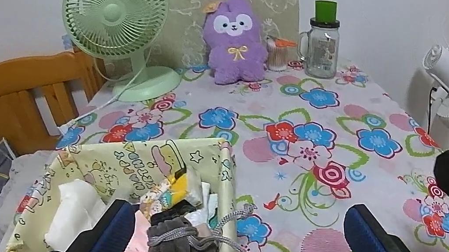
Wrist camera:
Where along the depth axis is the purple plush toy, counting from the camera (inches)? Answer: 23.5 in
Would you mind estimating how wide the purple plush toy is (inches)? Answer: 4.9 in
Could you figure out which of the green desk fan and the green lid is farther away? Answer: the green lid
